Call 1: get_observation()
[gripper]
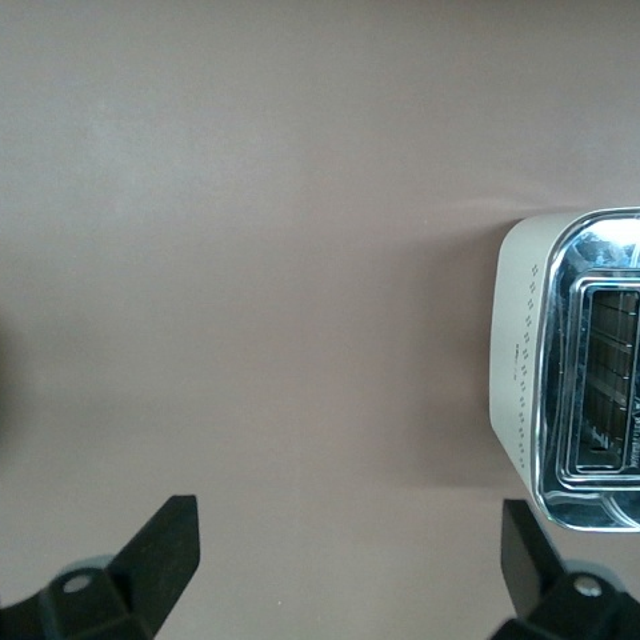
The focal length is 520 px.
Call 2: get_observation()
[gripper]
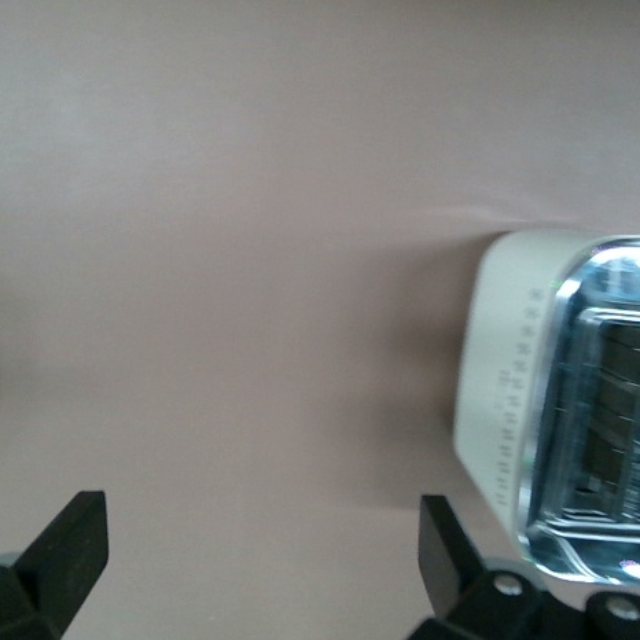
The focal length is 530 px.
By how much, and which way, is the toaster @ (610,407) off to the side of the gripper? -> 229 mm right.
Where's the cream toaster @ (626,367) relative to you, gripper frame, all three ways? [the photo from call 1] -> 188 mm right / 1 mm up / 216 mm forward.
